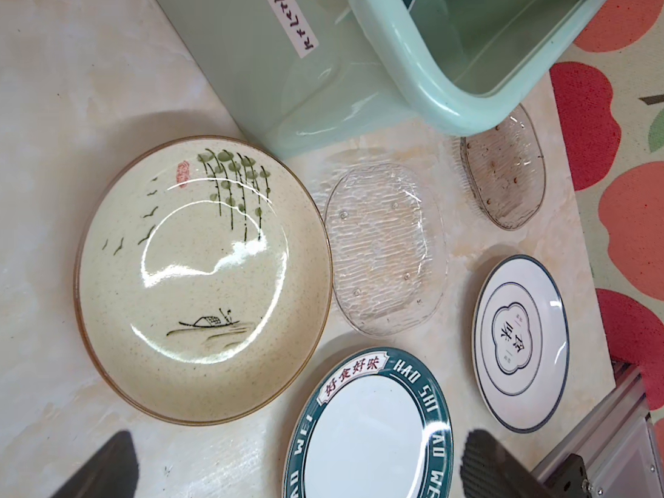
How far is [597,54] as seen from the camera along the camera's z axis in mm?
593

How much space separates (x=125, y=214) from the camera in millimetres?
256

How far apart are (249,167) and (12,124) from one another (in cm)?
15.0

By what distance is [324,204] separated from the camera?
36.1 centimetres

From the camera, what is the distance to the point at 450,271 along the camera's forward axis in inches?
17.69

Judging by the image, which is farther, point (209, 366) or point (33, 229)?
point (209, 366)

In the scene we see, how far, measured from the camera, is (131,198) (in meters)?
0.26

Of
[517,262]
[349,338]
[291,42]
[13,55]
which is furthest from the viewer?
[517,262]

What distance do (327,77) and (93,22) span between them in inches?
7.10

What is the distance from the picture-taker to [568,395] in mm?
563

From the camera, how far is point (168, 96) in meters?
0.29

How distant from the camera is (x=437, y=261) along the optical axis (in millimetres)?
436

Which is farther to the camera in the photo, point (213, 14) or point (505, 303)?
point (505, 303)

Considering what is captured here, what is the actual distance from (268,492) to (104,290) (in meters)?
0.19

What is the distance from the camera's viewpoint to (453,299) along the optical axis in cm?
45.0

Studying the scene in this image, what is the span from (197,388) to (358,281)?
0.17 meters

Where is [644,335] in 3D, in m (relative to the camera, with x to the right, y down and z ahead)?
(0.466, 0.118, 0.659)

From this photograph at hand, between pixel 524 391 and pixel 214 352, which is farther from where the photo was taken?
pixel 524 391

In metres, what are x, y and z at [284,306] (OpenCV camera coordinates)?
(-0.039, 0.041, 0.323)

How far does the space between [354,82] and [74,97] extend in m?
0.19

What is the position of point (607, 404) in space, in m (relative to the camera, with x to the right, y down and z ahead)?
(0.382, 0.200, 0.617)

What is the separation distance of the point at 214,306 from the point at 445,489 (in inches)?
10.91

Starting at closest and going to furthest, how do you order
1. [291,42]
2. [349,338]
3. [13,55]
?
[291,42] < [13,55] < [349,338]
